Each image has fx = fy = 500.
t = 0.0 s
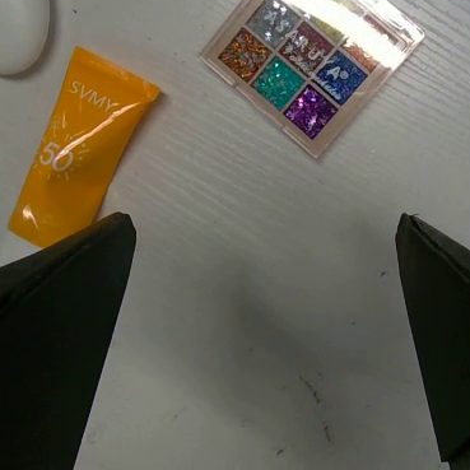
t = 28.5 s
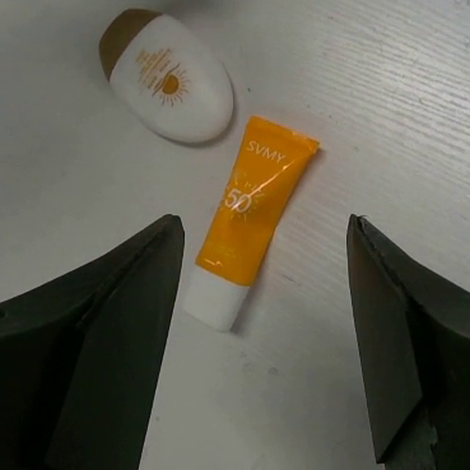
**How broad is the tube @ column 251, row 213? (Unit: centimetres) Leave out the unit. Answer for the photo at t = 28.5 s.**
3

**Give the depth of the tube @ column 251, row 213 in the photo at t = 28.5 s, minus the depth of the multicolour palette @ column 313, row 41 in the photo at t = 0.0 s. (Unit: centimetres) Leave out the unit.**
5

